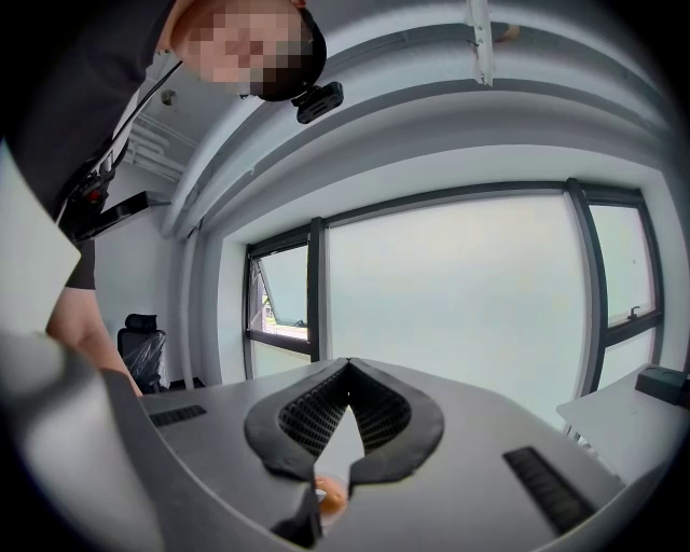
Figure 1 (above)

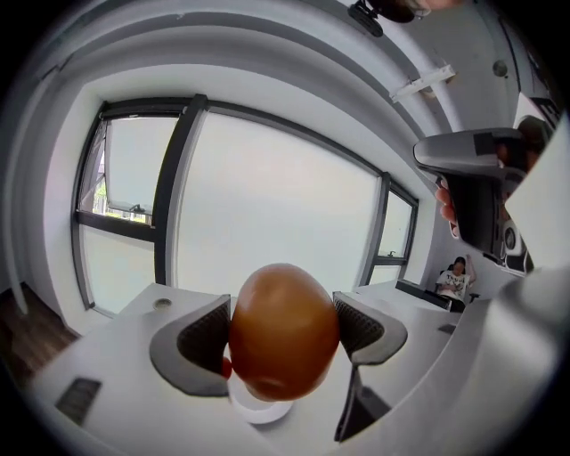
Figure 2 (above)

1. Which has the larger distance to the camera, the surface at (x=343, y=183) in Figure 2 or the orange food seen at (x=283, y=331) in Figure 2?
surface at (x=343, y=183) in Figure 2
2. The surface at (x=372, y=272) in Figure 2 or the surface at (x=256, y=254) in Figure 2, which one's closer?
surface at (x=256, y=254) in Figure 2
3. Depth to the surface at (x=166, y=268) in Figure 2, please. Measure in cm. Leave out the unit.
60.4
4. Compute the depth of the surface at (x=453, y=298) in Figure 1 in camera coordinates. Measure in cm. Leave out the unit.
72.5
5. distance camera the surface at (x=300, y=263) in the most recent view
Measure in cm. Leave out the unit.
97.4
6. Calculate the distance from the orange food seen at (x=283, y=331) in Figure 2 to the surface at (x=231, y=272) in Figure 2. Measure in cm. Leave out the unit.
85.1
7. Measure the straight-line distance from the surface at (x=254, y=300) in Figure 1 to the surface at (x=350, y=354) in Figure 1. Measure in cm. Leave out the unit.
106.4
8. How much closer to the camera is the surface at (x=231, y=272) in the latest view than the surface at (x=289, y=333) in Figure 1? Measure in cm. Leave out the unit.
63.1
